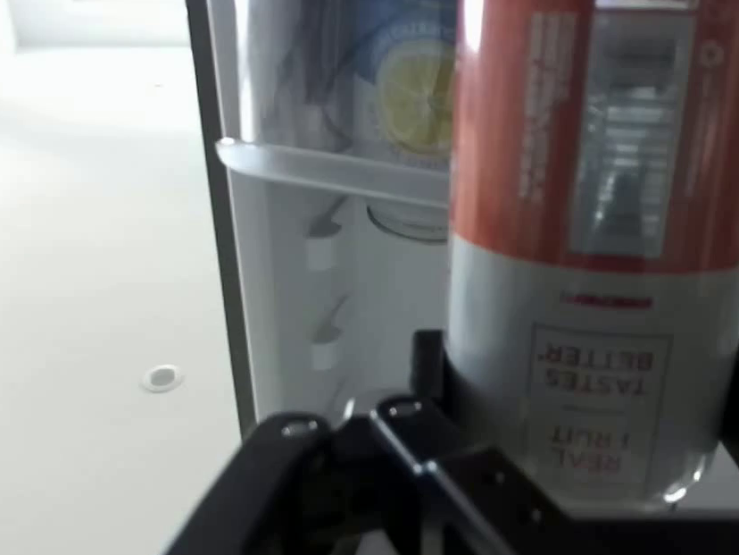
Estimate the real-world distance between pixel (718, 412) and pixel (635, 55). (Unit: mm) Roughly is fine. Say it as you would aloud.
Answer: seventy-five millimetres
Estimate the real-world distance between pixel (507, 402) and pixel (302, 415). (Unit: mm) Roughly is fine. Say it as you would aloud.
Answer: forty millimetres
Estimate the real-world distance between pixel (685, 466) and pixel (724, 27). (Unit: mm) Roughly is fine. Say it as you would aloud.
Answer: eighty-four millimetres
